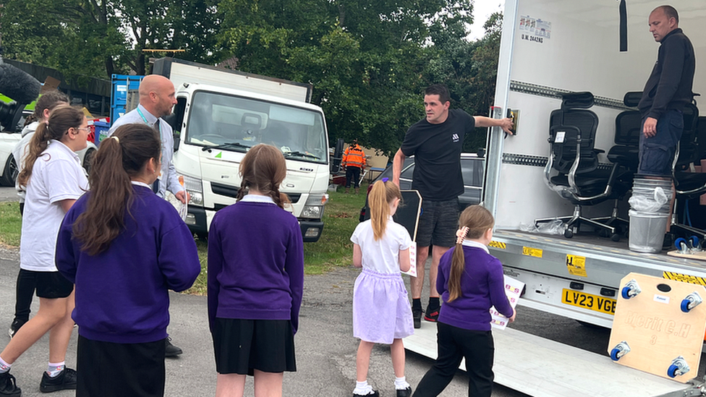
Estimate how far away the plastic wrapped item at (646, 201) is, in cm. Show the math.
Opposite edges: (629, 204), (667, 197)
Physical size ~ 31.7 cm
Size in pixels = sqrt((667 - 629)**2 + (204 - 197)**2) = 39 px
Focal length ~ 610 px
Distance = focal length * physical size / size in pixels = 610 * 31.7 / 39 = 495.8 cm
